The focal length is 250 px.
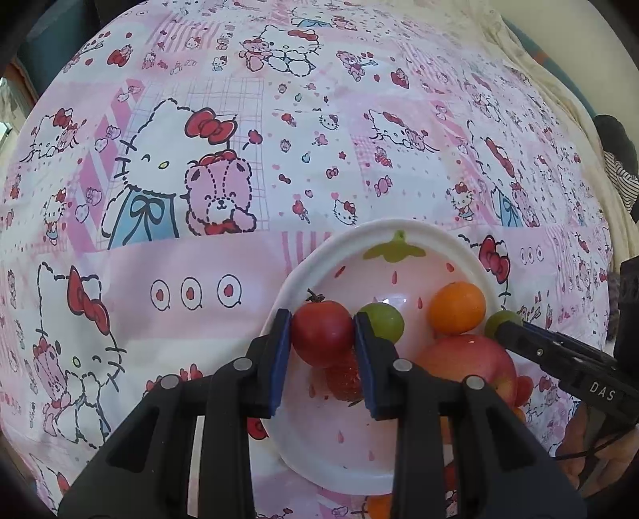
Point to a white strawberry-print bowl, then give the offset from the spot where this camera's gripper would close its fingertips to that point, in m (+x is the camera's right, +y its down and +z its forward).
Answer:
[383, 232], offset (0.042, -0.051, 0.027)

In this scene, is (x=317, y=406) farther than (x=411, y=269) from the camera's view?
No

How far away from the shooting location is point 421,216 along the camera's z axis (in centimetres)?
17.8

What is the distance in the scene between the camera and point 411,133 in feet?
0.683

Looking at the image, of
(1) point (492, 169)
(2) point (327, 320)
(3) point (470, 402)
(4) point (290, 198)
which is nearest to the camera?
(3) point (470, 402)

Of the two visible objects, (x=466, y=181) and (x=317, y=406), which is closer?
(x=317, y=406)

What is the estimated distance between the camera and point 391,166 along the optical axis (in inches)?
7.15

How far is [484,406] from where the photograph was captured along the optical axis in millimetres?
51

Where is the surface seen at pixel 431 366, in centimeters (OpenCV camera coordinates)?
(6.7, 6.6, 12.7)

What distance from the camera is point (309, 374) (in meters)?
0.140

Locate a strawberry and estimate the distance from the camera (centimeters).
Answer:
(344, 377), 12.7 centimeters

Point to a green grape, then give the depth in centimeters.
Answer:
(385,319), 13.8 centimeters

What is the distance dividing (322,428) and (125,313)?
144mm

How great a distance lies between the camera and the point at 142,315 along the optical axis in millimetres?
118

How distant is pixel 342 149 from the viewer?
0.176m

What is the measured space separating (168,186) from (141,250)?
4.3cm

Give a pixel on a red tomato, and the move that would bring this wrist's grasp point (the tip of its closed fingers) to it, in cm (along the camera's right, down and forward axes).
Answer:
[322,337], offset (0.1, 0.2, -2.3)

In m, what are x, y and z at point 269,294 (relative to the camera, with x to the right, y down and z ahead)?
(-0.029, 0.022, 0.136)

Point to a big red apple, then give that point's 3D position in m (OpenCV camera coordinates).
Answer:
(479,359), at (0.090, 0.059, 0.110)

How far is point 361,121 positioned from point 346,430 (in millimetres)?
245

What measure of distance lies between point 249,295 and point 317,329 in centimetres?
4.7

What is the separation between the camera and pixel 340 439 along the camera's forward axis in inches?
5.20
